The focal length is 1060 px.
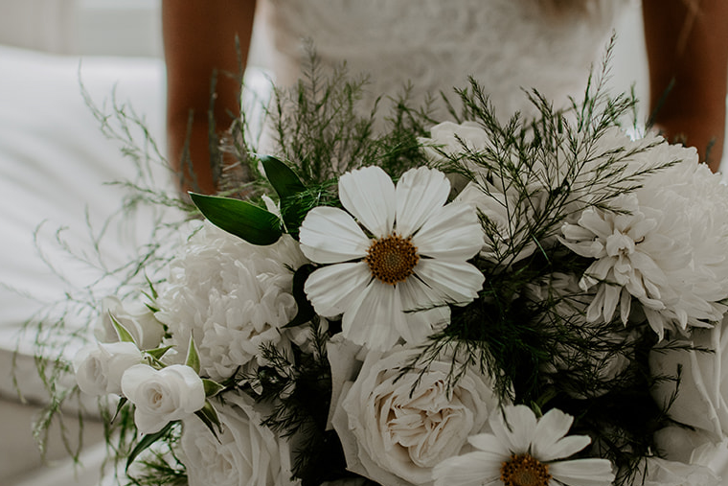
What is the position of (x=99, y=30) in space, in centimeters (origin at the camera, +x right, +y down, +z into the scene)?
(-56, -45, 228)

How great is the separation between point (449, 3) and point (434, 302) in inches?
25.5

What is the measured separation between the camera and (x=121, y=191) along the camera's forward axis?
1307 mm

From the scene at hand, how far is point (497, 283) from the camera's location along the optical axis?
0.52m

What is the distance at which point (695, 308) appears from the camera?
49cm

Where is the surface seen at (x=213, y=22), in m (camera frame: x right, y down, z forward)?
(-0.15, -0.22, 1.06)

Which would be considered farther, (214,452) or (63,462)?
(63,462)

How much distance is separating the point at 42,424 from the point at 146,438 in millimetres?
326

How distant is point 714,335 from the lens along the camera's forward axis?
499 mm

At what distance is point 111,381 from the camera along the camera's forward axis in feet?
1.65

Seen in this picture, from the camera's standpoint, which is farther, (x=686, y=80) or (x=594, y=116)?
(x=686, y=80)

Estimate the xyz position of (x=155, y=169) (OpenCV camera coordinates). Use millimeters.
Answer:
(-255, -90, 1311)

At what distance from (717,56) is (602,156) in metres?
0.69

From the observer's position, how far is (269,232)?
1.73ft

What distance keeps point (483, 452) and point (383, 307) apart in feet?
0.26

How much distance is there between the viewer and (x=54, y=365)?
2.41ft

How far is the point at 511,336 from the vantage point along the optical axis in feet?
1.67

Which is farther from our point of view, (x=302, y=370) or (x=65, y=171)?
(x=65, y=171)

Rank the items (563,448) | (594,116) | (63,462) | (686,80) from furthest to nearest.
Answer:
(686,80) → (63,462) → (594,116) → (563,448)

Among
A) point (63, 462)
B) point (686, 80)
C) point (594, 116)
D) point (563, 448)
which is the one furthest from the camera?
point (686, 80)

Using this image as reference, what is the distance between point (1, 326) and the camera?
979mm

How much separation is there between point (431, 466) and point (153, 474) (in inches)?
7.1

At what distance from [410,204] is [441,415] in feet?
0.33
